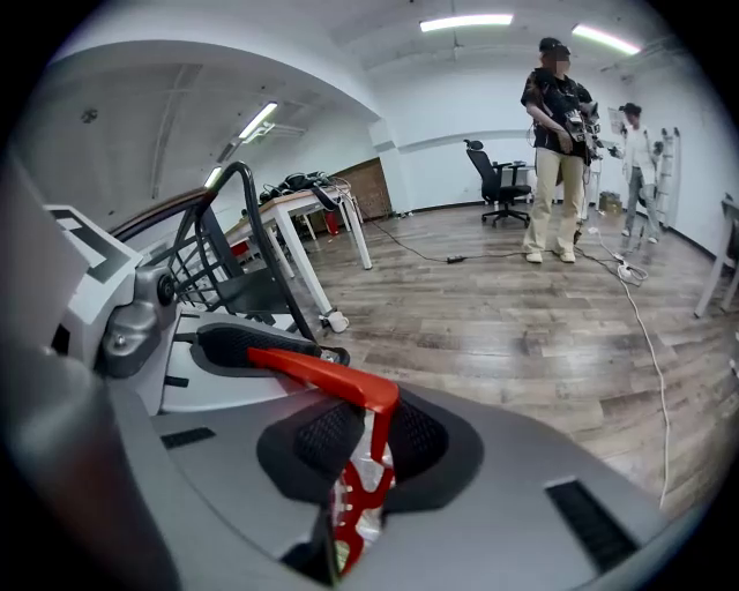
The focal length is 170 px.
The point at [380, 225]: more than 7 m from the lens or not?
No.

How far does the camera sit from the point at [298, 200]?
Around 0.83 m.

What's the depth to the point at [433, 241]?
Around 1.85 m.

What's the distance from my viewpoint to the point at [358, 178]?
Around 3.74 m.

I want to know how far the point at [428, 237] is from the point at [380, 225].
Around 1.72 m.

